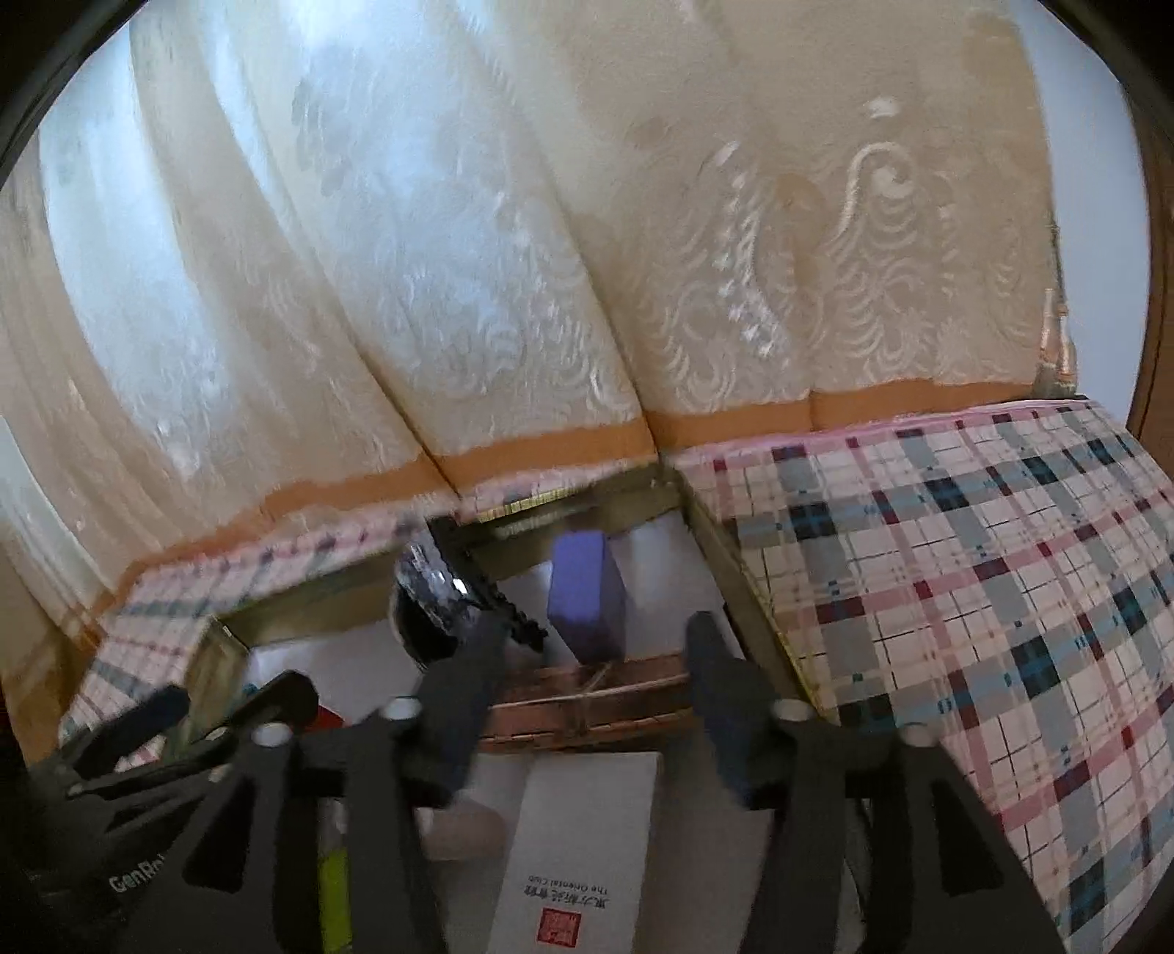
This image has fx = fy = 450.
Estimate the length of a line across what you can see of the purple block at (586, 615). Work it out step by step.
True size ≈ 5.1 cm
Opposite edges: (586, 530), (586, 663)
Size in the image = 663 − 530 = 133 px
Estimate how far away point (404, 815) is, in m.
0.051
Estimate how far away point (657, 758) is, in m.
0.114
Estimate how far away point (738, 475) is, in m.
0.245
